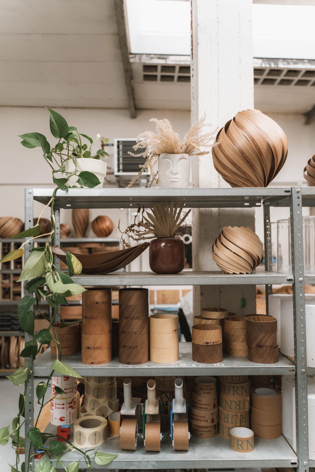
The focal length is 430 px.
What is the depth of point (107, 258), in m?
1.571
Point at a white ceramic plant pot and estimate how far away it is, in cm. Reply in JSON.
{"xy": [88, 167], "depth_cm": 154.1}
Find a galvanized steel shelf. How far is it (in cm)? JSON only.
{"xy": [169, 369], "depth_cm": 145.1}
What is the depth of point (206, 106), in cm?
190.7
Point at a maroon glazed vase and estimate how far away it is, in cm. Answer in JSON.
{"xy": [166, 255], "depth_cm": 157.5}
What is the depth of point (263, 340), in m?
1.492
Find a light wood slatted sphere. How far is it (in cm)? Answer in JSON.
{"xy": [250, 150], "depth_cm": 152.8}
